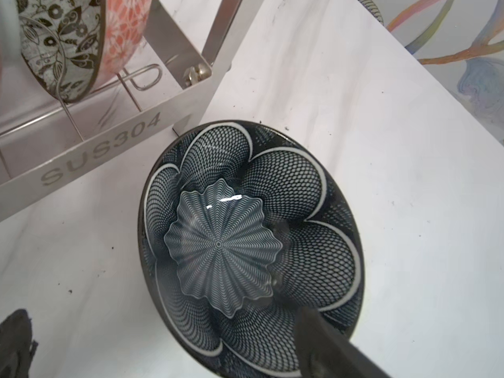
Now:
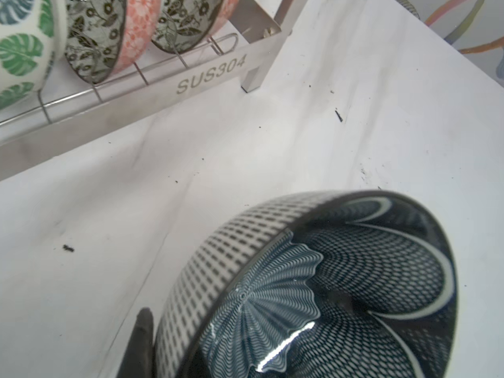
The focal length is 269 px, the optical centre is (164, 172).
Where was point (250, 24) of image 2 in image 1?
[174, 52]
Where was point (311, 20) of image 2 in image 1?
[265, 29]
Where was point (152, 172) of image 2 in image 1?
[34, 280]
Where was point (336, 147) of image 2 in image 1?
hidden
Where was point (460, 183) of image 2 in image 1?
[427, 241]
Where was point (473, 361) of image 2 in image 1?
out of view
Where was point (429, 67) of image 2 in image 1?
[394, 88]
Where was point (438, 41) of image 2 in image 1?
[402, 53]
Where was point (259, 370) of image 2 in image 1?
out of view
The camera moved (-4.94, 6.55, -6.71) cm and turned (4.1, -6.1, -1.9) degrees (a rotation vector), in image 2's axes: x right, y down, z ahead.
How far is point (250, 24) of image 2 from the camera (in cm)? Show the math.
Match in image 1: (174, 52)
Lens distortion: small, but non-square pixels can throw off triangulation
Depth by eye ≈ 23.2 cm
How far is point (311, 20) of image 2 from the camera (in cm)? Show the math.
Match in image 1: (265, 29)
Lens distortion: small, but non-square pixels can throw off triangulation
Depth by eye ≈ 34.0 cm
